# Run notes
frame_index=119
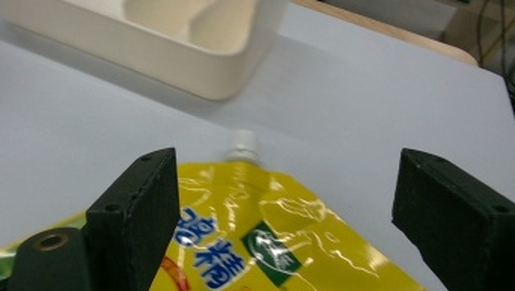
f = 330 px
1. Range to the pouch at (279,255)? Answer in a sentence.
The pouch at (279,255) sits about 17.5 cm away.
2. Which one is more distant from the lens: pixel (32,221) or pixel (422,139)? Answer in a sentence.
Pixel (422,139), it's more distant.
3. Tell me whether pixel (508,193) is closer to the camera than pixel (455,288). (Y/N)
N
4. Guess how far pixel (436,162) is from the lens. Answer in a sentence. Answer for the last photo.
It's about 8.7 cm away.
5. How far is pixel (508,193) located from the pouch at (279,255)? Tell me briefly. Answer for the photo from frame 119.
Looks like 18.8 cm.
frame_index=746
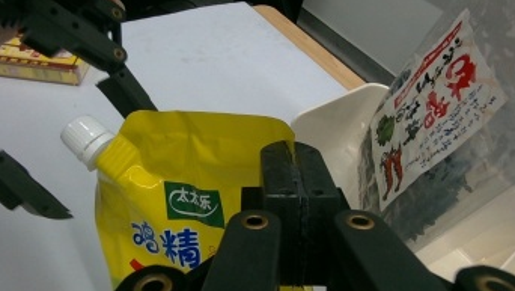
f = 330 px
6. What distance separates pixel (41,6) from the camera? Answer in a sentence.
It's about 15.2 cm away.
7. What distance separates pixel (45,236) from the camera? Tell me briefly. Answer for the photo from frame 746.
Maybe 27.7 cm.
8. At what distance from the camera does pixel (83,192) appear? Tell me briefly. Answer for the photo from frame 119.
Roughly 18.6 cm.
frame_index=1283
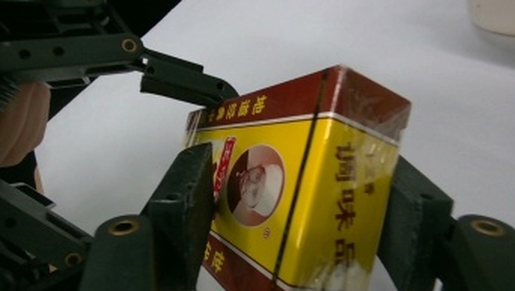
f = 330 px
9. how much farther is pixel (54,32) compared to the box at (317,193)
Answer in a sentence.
Pixel (54,32) is 4.5 cm farther back.
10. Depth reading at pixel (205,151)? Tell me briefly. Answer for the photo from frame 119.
21.9 cm or so.
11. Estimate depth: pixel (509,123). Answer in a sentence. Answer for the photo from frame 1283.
That's 14.9 cm.
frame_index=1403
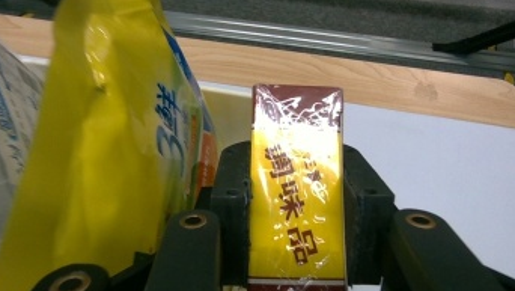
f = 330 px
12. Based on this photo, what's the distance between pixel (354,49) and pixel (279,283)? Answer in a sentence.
I'd say 116.9 cm.
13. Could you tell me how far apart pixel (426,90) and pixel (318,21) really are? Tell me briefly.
Looks like 94.1 cm.
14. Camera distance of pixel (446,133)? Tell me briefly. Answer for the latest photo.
Estimated at 30.1 cm.
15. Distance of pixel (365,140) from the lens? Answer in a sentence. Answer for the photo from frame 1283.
It's roughly 8.2 cm from the lens.
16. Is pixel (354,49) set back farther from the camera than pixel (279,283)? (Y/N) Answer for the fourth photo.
Y
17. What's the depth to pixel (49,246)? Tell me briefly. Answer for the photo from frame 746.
Roughly 27.1 cm.
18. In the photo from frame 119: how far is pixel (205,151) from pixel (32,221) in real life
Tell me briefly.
Roughly 10.3 cm.
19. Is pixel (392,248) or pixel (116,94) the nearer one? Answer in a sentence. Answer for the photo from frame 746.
The closer one is pixel (392,248).
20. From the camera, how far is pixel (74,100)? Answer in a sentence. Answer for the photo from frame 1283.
It's about 42.3 cm away.
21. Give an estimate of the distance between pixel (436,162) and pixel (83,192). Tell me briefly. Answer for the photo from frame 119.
About 17.8 cm.
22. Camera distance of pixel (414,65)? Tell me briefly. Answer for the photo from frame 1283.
About 19.4 cm from the camera.
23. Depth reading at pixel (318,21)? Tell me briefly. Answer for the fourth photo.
Roughly 120.0 cm from the viewpoint.
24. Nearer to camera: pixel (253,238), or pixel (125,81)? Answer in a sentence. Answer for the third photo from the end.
Pixel (253,238) sits closer.
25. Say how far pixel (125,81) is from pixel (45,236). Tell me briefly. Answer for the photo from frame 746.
Somewhere around 18.4 cm.
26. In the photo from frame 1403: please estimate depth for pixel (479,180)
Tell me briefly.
28.1 cm or so.
